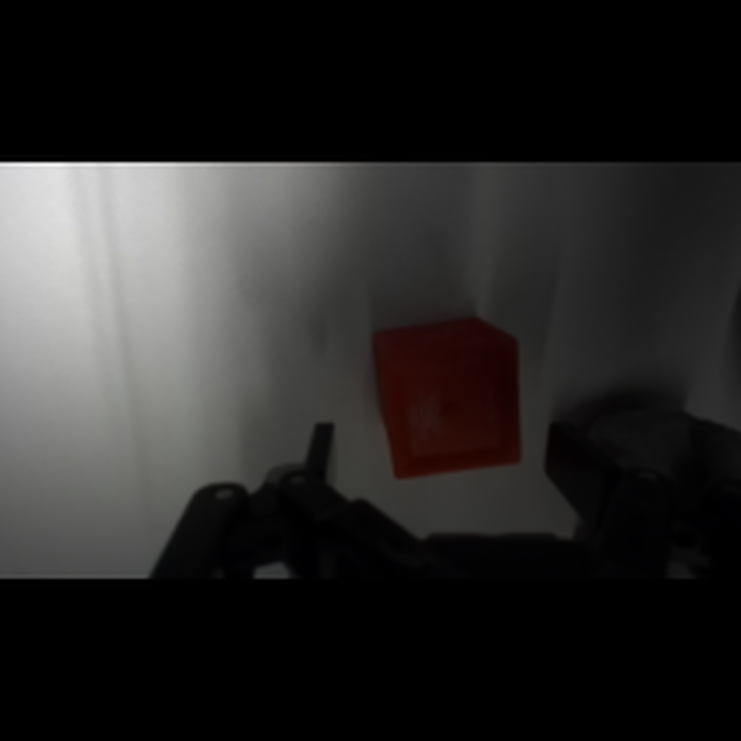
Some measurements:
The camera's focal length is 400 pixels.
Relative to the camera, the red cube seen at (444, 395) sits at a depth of 15.9 cm.
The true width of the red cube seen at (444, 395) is 5.4 cm.
